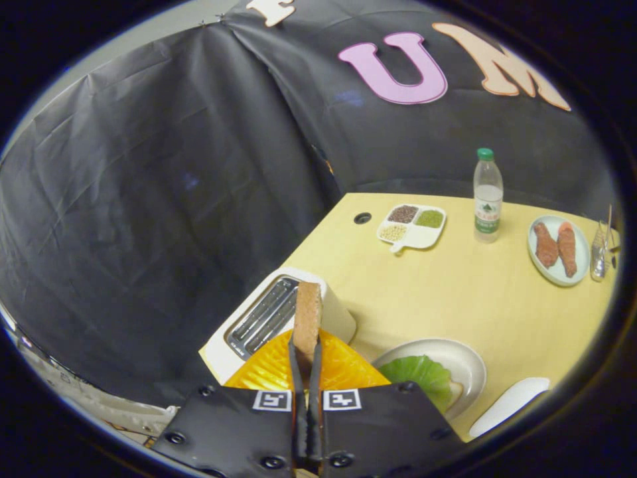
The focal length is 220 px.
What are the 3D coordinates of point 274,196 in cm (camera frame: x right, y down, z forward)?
(-18.2, -20.5, 87.8)

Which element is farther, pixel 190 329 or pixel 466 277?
pixel 190 329

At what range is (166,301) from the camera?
2.116ft

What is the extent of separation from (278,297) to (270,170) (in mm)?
700

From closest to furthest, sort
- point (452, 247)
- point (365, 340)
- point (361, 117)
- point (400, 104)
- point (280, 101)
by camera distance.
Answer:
point (365, 340) → point (452, 247) → point (400, 104) → point (361, 117) → point (280, 101)

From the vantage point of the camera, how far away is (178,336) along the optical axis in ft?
2.22

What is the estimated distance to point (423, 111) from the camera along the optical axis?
484mm

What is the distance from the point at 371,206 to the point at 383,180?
19.9 cm

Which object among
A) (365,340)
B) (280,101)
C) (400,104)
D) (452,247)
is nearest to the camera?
(365,340)

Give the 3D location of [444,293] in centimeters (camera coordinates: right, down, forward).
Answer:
(23.7, 11.2, 34.7)

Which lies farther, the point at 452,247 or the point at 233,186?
the point at 233,186

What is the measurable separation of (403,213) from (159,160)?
0.82 metres

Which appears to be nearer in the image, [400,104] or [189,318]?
[400,104]

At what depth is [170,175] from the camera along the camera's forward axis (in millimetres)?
607

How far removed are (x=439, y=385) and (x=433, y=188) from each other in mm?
694

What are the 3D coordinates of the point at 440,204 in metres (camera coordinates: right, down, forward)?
(0.350, -0.114, 0.547)

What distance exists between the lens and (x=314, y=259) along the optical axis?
0.58 meters

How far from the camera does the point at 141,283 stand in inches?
22.90

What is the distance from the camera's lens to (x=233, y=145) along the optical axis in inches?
28.63

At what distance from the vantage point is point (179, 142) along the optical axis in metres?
0.60

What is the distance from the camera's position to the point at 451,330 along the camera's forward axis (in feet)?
0.93

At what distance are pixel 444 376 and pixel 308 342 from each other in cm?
27.0

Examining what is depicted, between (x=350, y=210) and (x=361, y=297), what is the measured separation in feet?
1.23
